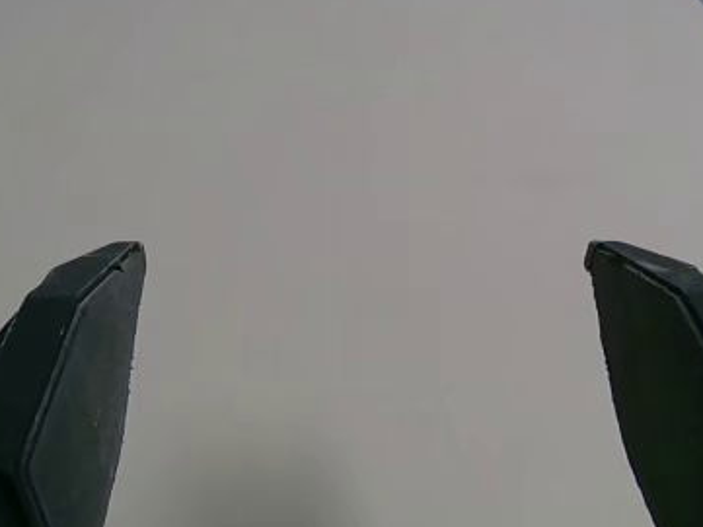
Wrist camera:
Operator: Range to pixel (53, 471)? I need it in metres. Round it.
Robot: 0.08
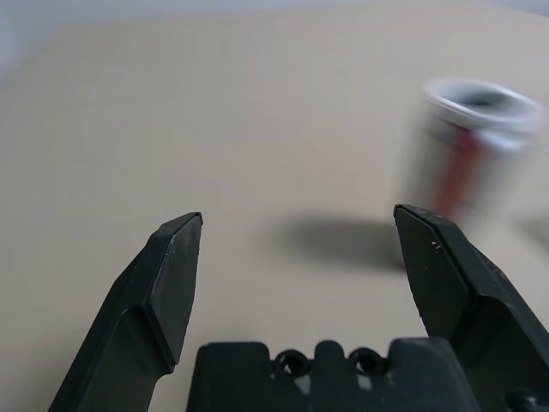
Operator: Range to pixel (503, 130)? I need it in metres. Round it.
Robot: 0.16
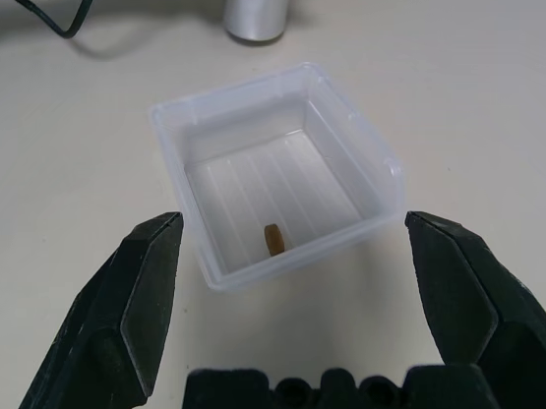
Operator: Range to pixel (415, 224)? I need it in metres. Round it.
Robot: 0.12
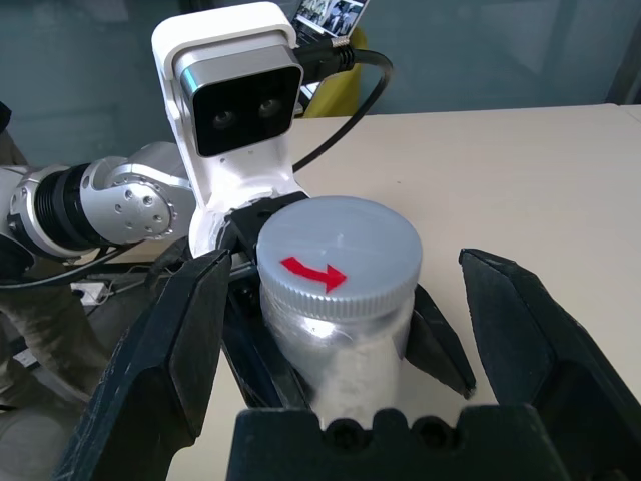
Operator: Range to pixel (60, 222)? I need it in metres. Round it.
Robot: 0.27
